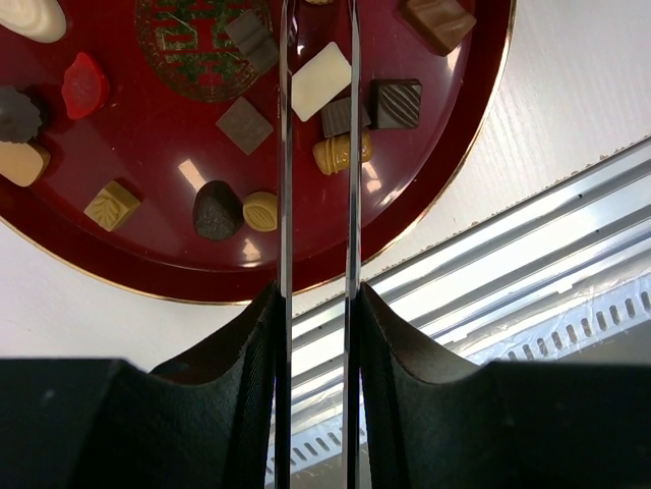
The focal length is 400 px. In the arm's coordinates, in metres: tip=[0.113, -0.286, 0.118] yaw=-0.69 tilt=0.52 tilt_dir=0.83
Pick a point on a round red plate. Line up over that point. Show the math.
Round red plate: pixel (153, 168)
Spot straight below the gripper: (313, 216)
Gap right in the image ≈ -0.094 m
Gap up in the image ≈ 0.030 m
Image right, in the arm's axes = (cos(yaw), sin(yaw)) = (cos(-0.69), sin(-0.69)) = (0.771, -0.637)
Image up, in the arm's axes = (-sin(yaw), cos(yaw)) = (0.637, 0.771)
Move = gap right · image right + gap up · image up = -0.094 · (0.771, -0.637) + 0.030 · (0.637, 0.771) = (-0.053, 0.083) m
Goal = tip + move = (0.113, -0.286) + (-0.053, 0.083) = (0.060, -0.203) m
Length of the move = √((-0.053)² + 0.083²) = 0.098 m
Lined up to begin with (within 0.02 m)? 0.098 ≥ 0.02, so no
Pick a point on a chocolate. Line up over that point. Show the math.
Chocolate: pixel (319, 79)
Spot straight below the gripper: (313, 216)
Gap right in the image ≈ 0.003 m
Gap up in the image ≈ 0.078 m
Image right, in the arm's axes = (cos(yaw), sin(yaw)) = (cos(-0.69), sin(-0.69)) = (0.771, -0.637)
Image up, in the arm's axes = (-sin(yaw), cos(yaw)) = (0.637, 0.771)
Move = gap right · image right + gap up · image up = 0.003 · (0.771, -0.637) + 0.078 · (0.637, 0.771) = (0.052, 0.058) m
Goal = tip + move = (0.113, -0.286) + (0.052, 0.058) = (0.165, -0.228) m
Length of the move = √(0.052² + 0.058²) = 0.078 m
Lined up to begin with (within 0.02 m)? 0.078 ≥ 0.02, so no
